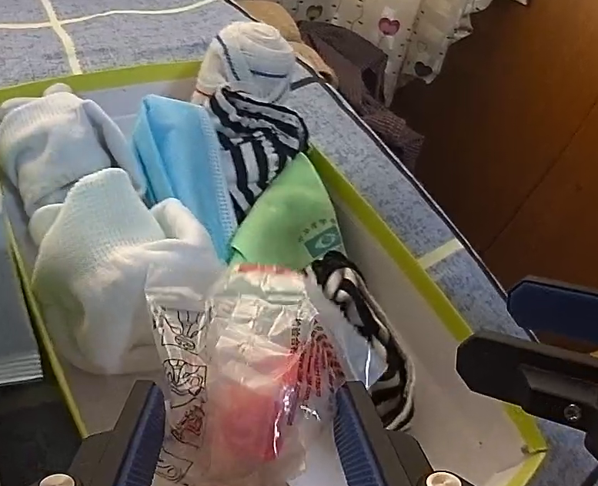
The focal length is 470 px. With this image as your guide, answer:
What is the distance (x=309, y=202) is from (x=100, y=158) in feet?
0.314

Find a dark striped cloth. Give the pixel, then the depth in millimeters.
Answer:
(256, 135), 220 millimeters

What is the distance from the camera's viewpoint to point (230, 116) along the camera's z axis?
0.212 metres

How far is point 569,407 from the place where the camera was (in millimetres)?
98

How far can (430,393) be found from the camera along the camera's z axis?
20.3 cm

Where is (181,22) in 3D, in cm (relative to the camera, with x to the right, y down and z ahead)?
(-9.7, -19.2, 36.9)

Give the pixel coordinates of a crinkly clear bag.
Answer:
(248, 373)

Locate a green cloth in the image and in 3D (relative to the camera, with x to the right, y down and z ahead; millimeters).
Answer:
(295, 219), at (-2, -10, 214)

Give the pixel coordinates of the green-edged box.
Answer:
(410, 250)

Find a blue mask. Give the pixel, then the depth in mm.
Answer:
[179, 158], 186 mm

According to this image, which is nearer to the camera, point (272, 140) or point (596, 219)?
point (272, 140)

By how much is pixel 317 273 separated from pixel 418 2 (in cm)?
80.3

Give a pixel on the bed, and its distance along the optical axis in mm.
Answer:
(110, 4), 372 mm

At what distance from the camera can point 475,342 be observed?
0.124 meters

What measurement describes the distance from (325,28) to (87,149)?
76.5cm

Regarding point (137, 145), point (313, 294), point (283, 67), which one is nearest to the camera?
point (313, 294)

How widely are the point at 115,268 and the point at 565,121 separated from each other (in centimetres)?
89.4

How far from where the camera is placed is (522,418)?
0.175 metres

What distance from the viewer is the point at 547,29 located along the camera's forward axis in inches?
29.66

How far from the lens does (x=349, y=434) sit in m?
0.103

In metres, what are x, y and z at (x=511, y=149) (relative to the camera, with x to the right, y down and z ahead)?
(0.437, -0.194, 0.889)

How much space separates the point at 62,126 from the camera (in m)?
0.173

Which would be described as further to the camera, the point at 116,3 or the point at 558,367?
the point at 116,3
